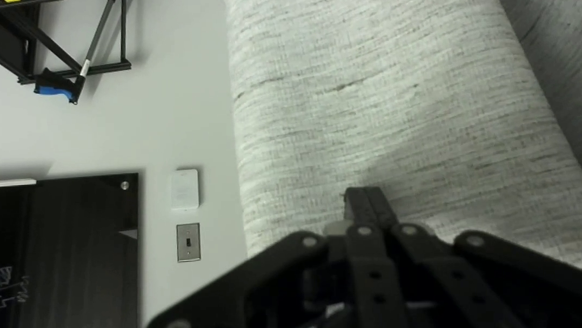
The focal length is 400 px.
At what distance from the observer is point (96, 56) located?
1.414 meters

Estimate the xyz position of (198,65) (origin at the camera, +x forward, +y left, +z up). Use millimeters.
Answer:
(1425, 335, 353)

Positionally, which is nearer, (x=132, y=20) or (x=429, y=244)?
(x=429, y=244)

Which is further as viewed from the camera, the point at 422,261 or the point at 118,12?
the point at 118,12

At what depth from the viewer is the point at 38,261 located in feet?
3.934

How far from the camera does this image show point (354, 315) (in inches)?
3.40

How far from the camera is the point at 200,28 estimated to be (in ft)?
4.813

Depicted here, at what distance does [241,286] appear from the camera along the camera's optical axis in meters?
0.100

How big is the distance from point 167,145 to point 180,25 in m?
0.470

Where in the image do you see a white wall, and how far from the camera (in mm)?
(173,123), 1357 mm

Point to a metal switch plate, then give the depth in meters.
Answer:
(188, 242), 1.244 meters

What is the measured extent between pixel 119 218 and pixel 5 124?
0.542 m

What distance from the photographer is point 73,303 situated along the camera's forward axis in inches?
45.90

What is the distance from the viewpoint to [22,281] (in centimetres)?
118.1

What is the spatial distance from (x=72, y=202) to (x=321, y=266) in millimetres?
1337

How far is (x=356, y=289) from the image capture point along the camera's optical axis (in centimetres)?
9.3

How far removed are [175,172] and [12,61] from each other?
2.056 ft

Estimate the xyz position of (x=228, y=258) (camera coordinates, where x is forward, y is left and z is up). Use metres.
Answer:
(1.235, 0.195, -0.296)
